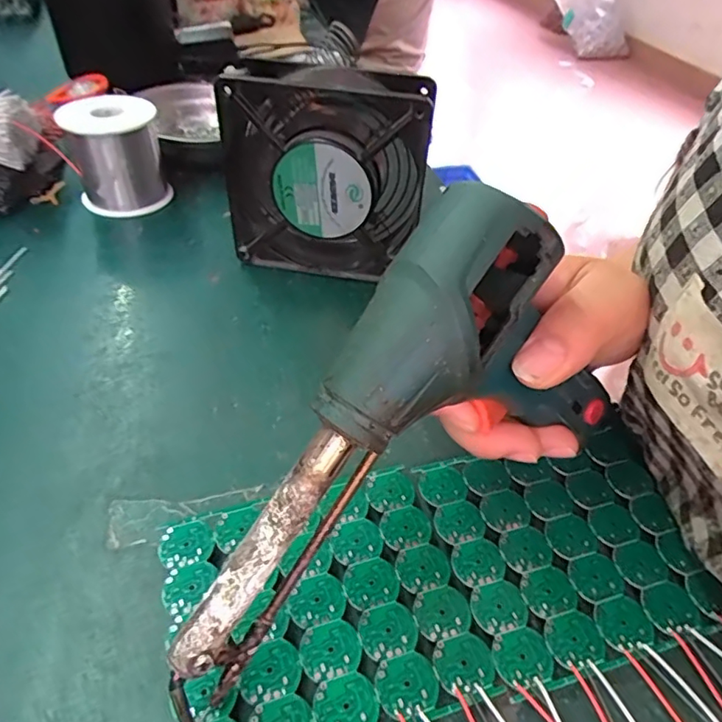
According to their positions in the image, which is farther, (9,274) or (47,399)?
(9,274)

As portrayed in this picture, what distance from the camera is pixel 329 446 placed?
159 millimetres

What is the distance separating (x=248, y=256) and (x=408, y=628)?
25.8 centimetres

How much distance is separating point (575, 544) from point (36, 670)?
20.8cm

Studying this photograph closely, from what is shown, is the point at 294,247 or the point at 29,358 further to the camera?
the point at 294,247

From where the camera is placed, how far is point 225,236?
39.6 cm

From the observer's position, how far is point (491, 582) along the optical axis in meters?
0.21

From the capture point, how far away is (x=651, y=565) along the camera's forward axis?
22.2 centimetres

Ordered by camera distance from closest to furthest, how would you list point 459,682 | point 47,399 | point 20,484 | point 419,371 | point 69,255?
1. point 419,371
2. point 459,682
3. point 20,484
4. point 47,399
5. point 69,255

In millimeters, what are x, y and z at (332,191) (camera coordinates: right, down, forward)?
(-17, -101, 321)

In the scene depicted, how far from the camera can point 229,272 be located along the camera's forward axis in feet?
1.21

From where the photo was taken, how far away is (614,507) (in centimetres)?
24.0

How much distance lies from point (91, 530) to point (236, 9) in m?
0.77

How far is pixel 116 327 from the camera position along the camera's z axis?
0.32 m

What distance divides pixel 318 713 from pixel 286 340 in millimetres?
196

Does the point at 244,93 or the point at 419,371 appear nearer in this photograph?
the point at 419,371

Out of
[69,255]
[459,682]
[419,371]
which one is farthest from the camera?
[69,255]

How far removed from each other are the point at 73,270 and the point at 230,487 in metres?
0.21

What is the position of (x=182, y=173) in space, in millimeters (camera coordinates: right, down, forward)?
(-152, -160, 459)

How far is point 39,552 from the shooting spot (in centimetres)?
21.7

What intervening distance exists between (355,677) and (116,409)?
6.75 inches

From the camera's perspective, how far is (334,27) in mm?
436

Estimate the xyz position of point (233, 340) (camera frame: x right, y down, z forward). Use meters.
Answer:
(-0.076, -0.012, 0.321)
